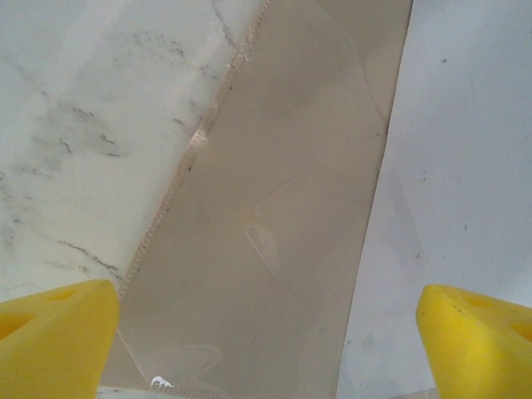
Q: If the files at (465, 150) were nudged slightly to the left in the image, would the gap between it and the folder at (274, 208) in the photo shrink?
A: yes
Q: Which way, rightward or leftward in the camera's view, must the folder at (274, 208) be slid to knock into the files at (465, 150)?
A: rightward
